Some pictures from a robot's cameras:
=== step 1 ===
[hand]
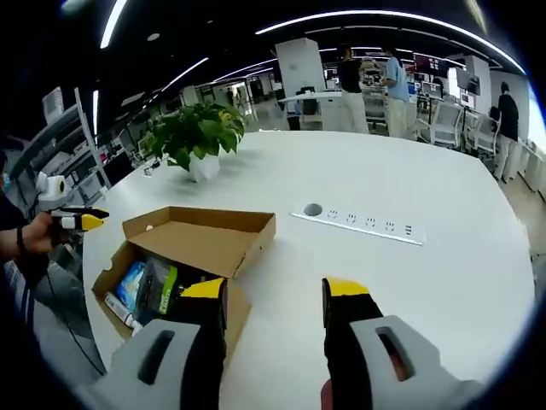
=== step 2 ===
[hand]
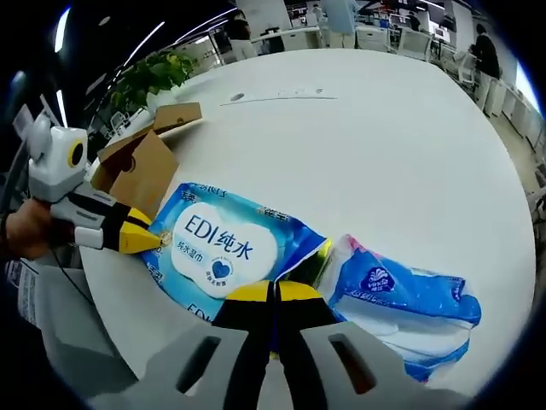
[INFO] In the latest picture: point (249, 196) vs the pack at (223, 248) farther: point (249, 196)
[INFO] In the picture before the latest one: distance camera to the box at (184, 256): 24cm
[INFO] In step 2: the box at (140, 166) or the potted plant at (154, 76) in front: the box
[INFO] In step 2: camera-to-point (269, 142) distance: 26cm
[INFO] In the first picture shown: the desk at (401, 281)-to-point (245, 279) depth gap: 7cm
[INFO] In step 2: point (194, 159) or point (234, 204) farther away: point (194, 159)
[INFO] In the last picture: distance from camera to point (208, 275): 13cm
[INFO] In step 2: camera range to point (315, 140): 23cm
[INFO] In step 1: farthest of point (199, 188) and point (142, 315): point (199, 188)
